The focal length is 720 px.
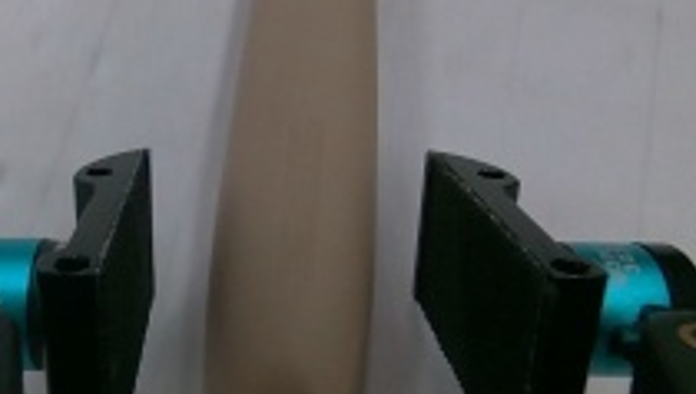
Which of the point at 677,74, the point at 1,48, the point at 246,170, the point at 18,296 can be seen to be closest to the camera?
the point at 18,296

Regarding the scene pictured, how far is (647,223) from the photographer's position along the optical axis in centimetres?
12.8

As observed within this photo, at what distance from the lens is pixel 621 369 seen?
80 mm

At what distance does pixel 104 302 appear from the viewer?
6.8 centimetres

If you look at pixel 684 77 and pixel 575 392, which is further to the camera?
pixel 684 77

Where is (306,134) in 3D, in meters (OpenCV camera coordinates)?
(-0.006, -0.008, 0.094)

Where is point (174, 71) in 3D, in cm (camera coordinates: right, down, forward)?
(-3.0, -2.2, 12.2)

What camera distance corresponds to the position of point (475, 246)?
8.5 centimetres

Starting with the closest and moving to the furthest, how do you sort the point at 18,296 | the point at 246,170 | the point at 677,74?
the point at 18,296 → the point at 246,170 → the point at 677,74

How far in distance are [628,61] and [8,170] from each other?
0.110m

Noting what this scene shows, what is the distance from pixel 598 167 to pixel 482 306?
56 millimetres

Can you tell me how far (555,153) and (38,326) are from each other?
0.091 m

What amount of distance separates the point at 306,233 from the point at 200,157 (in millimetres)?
36

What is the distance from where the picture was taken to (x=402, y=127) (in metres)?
0.126

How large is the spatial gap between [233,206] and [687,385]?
2.04 inches

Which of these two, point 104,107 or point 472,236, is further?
point 104,107

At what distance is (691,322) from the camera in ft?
0.239

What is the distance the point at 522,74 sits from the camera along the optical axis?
13.3cm

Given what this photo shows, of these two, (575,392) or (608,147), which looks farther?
(608,147)

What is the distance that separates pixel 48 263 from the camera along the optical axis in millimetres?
67

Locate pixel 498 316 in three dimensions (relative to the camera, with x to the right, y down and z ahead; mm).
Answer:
(15, 13, 80)

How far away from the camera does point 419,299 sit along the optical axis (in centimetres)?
11.5

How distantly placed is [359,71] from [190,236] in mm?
38
